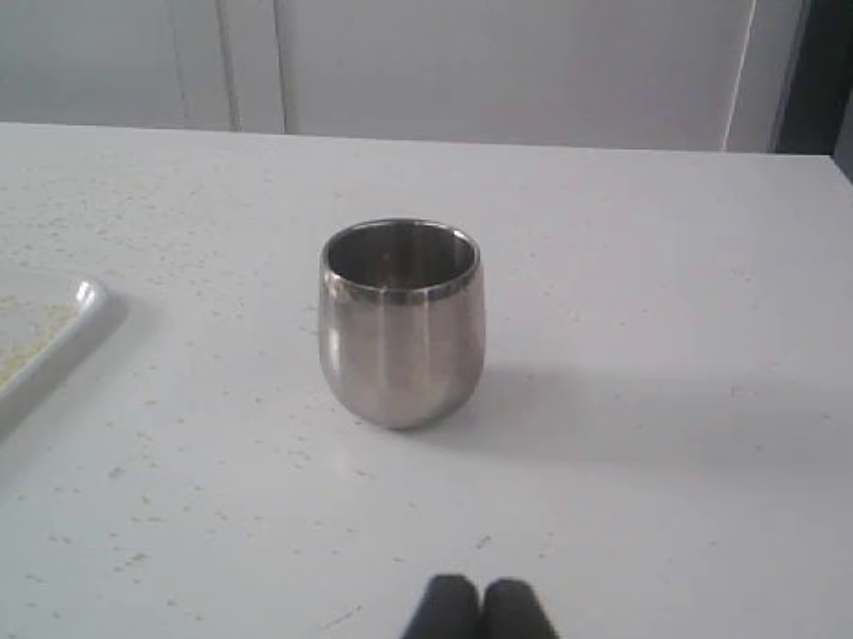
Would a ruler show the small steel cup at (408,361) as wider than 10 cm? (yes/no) No.
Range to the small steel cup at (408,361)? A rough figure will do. Estimated at 37 cm.
